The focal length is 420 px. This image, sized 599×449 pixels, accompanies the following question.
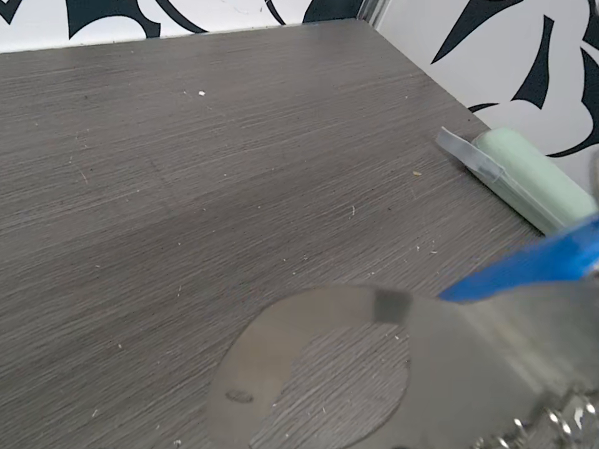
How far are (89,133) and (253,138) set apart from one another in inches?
6.68

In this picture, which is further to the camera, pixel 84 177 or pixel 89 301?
pixel 84 177

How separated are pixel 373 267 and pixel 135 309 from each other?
216mm

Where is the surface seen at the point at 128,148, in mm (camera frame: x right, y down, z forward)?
(-163, -68, 383)

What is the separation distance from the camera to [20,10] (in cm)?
42.0

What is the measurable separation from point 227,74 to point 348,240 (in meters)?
0.256

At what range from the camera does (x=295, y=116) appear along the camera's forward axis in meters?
0.510

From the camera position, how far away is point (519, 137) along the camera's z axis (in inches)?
22.08

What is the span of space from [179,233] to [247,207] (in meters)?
0.073

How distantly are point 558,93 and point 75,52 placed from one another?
25.44 inches

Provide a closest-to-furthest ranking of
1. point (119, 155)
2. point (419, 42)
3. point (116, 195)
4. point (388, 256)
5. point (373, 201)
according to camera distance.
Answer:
1. point (116, 195)
2. point (119, 155)
3. point (388, 256)
4. point (373, 201)
5. point (419, 42)

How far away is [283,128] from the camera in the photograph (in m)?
0.488

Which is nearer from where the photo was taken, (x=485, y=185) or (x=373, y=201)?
(x=373, y=201)

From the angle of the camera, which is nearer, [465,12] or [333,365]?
[333,365]

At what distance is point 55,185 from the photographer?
329mm

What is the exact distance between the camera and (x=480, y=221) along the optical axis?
0.503 meters

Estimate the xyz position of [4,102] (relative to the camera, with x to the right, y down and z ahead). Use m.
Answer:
(-0.278, -0.108, 0.364)

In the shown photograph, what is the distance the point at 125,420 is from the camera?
0.801 feet

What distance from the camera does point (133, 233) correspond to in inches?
12.92

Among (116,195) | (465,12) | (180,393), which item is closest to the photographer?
(180,393)

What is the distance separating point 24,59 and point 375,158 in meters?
0.398

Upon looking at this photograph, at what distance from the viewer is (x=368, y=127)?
0.550 meters

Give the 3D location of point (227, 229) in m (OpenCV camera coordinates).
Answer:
(-0.065, 0.004, 0.366)
